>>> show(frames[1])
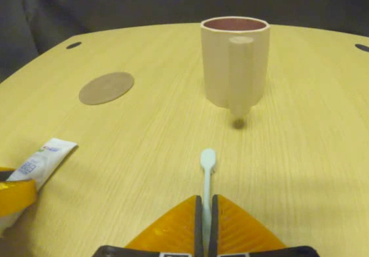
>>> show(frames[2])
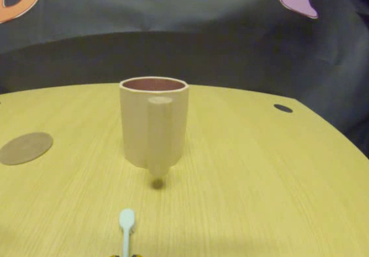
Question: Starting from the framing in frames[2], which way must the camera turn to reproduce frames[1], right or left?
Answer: Left.

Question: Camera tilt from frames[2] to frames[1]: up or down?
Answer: Down.

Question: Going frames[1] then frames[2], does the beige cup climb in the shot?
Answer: No.

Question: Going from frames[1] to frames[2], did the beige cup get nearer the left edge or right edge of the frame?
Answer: Left edge.

